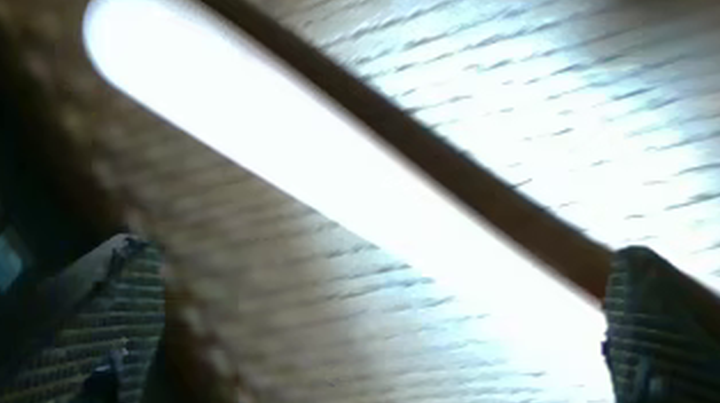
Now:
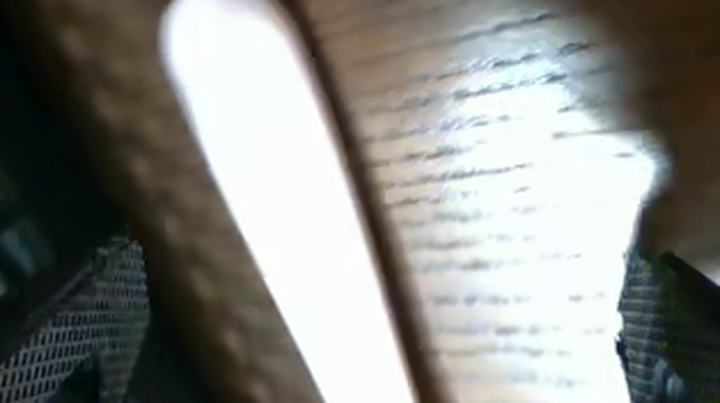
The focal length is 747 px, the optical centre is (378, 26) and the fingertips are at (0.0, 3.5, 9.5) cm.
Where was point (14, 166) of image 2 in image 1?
out of view
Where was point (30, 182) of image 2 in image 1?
[3, 194]
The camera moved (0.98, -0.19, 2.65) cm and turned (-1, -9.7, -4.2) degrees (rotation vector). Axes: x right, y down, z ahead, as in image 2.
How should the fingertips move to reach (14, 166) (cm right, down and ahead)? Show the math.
Match in image 1: out of view, so can't triangulate
Depth by eye ≈ 12.3 cm
Right of the camera = (x - centre x) × depth / focal length = (14 - 378) × 12.3 / 747 = -6.0 cm
Down from the camera = (y - centre y) × depth / focal length = (166 - 26) × 12.3 / 747 = 2.3 cm
Offset = (right, down, depth) - fingertips = (-6.0, 2.3, 12.3) - (0.0, 3.5, 9.5) = (-6.0, -1.2, 2.8) cm
Between the fingers? no
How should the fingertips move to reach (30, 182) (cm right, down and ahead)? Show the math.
Match in image 1: (3, 194)
Lens distortion: small
With the camera's turn undone = (3, 194) rotated by (1, 9.7, 4.2) degrees = (141, 148)
Disparity in x = 141 - 30 = 111 px
Pixels from centre = 141 - 378 = -237 px
Depth = (focal length × move right - pixels from centre × move ahead) / disparity = (747 × 0.98 - (-237) × 2.65) / 111 = (732.06 - (-628.05)) / 111 = 1360.11 / 111 = 12.3 cm
Right of the camera = (x - centre x) × depth / focal length = (30 - 378) × 12.3 / 747 = -5.7 cm
Down from the camera = (y - centre y) × depth / focal length = (182 - 26) × 12.3 / 747 = 2.6 cm
Offset = (right, down, depth) - fingertips = (-5.7, 2.6, 12.3) - (0.0, 3.5, 9.5) = (-5.7, -0.9, 2.8) cm
Between the fingers? no
